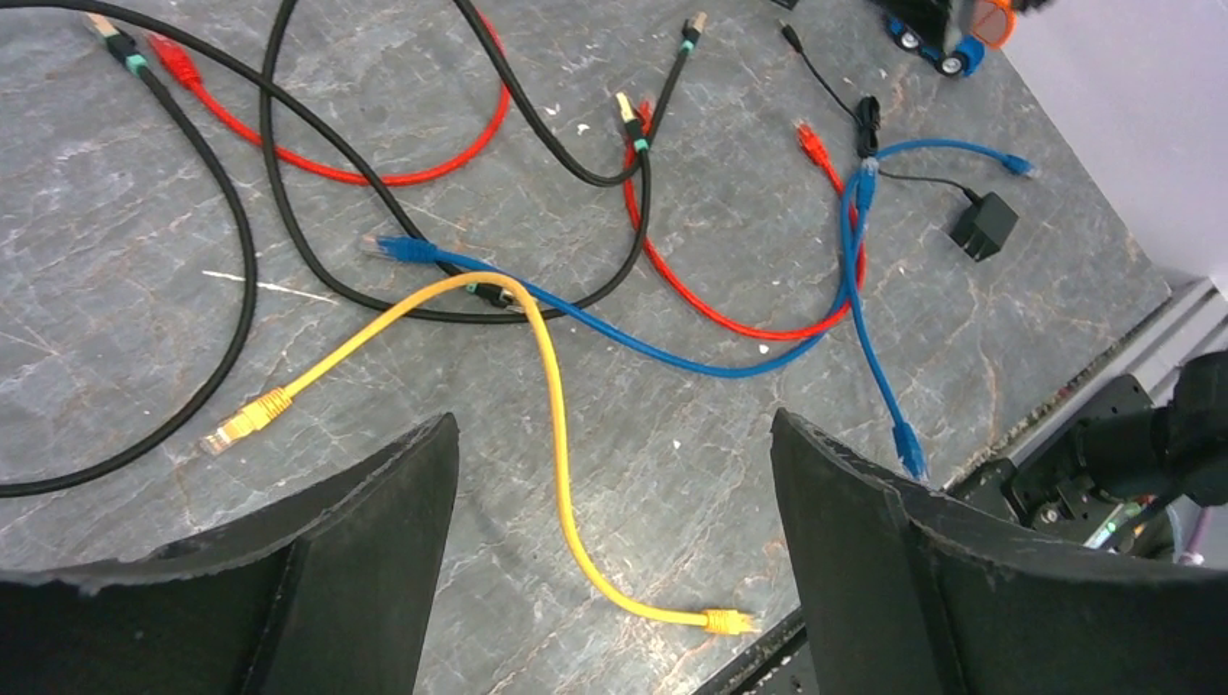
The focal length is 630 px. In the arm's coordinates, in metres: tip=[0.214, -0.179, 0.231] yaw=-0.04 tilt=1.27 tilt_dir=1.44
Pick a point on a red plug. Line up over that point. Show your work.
Red plug: pixel (173, 57)
Spot straight below the gripper: (498, 522)
Gap right in the picture ≈ -0.210 m
Gap up in the picture ≈ 0.255 m
Picture right, in the arm's axes = (cos(yaw), sin(yaw)) = (cos(-0.04), sin(-0.04)) = (0.999, -0.040)
Picture up, in the arm's axes = (-sin(yaw), cos(yaw)) = (0.040, 0.999)
Move = gap right × picture right + gap up × picture up = -0.210 × (0.999, -0.040) + 0.255 × (0.040, 0.999) = (-0.200, 0.263) m
Goal = tip + move = (0.214, -0.179) + (-0.200, 0.263) = (0.014, 0.084) m
Length of the move = √((-0.200)² + 0.263²) = 0.330 m
Lined up to begin with (within 0.02 m)? 0.330 ≥ 0.02, so no
